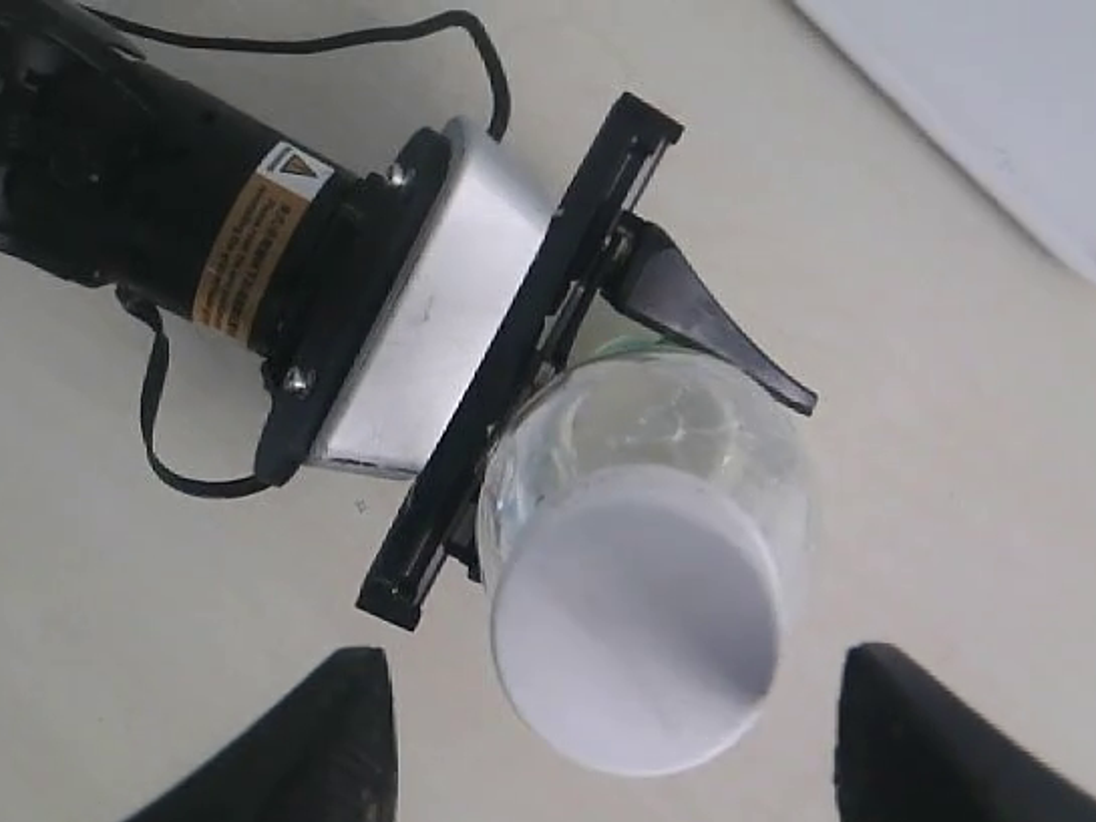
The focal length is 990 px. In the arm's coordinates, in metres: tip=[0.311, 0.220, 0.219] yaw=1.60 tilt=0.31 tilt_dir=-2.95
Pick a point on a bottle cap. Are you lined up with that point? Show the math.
Bottle cap: pixel (640, 628)
Spot straight below the gripper: (624, 677)
Offset right in the image ≈ 0.002 m
Offset up in the image ≈ 0.007 m
Image right, in the arm's axes = (cos(yaw), sin(yaw)) = (cos(1.60), sin(1.60)) = (-0.029, 1.000)
Image up, in the arm's axes = (-sin(yaw), cos(yaw)) = (-1.000, -0.029)
Move = offset right × image right + offset up × image up = 0.002 × (-0.029, 1.000) + 0.007 × (-1.000, -0.029) = (-0.007, 0.002) m
Goal = tip + move = (0.311, 0.220) + (-0.007, 0.002) = (0.304, 0.222) m
Distance to move = √((-0.007)² + 0.002²) = 0.007 m
Lined up (within 0.02 m)? 0.007 < 0.02, so yes
